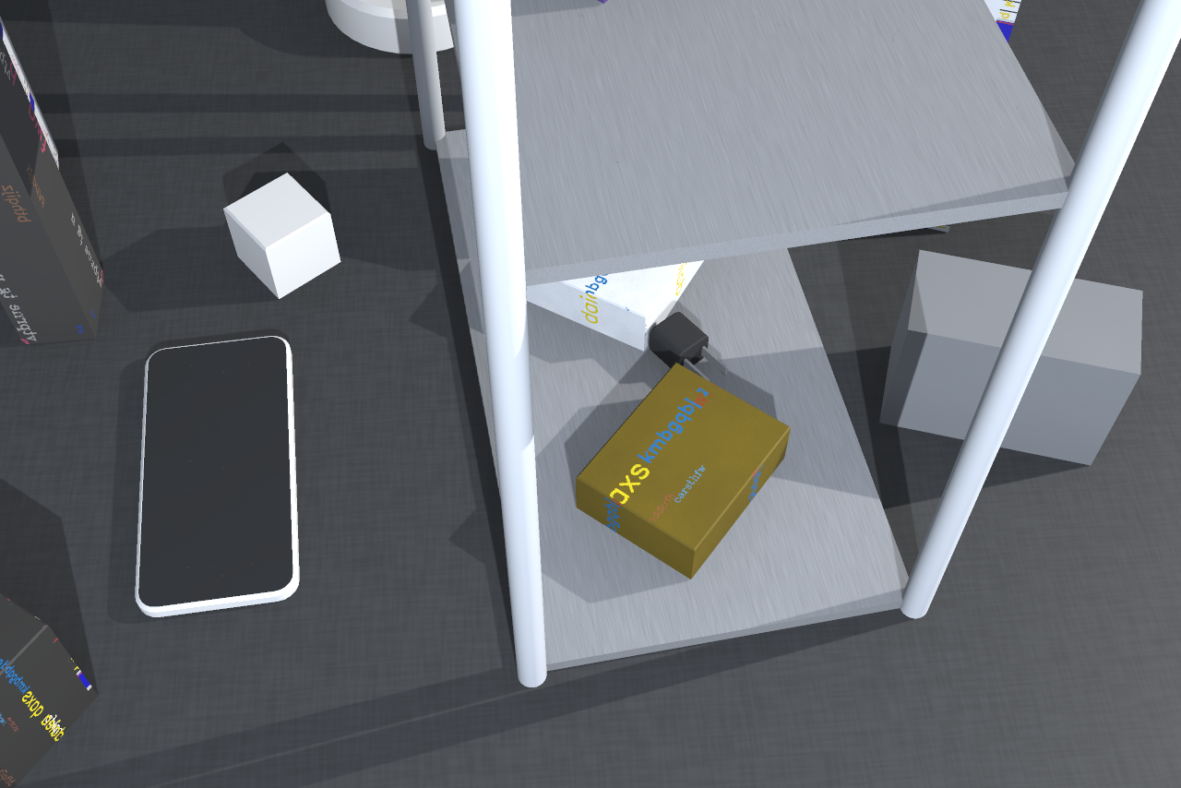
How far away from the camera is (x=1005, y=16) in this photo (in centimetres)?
66.1

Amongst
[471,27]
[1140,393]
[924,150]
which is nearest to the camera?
[471,27]

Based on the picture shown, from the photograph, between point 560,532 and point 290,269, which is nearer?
point 560,532

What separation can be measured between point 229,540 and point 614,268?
0.324 meters

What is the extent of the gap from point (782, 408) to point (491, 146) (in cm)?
38.1

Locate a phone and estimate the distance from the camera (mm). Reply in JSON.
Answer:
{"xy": [217, 478], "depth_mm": 677}

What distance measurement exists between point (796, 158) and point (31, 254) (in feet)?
1.386

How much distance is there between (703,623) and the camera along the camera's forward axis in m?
0.634

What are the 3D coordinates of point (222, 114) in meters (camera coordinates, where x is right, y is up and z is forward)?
(-0.223, 0.170, 0.839)

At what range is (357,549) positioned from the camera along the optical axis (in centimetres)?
66.4

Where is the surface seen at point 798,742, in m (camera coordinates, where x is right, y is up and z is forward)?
(0.092, -0.153, 0.608)

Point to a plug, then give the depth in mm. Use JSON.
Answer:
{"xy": [682, 344], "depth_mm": 704}

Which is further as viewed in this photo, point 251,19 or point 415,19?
point 251,19

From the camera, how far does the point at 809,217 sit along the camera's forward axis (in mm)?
414

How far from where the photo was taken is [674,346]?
0.703 meters

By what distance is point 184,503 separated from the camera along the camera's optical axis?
2.195 ft

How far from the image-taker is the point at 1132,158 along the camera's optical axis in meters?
0.820

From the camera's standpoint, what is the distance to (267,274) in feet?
2.440

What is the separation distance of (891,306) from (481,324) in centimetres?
22.3
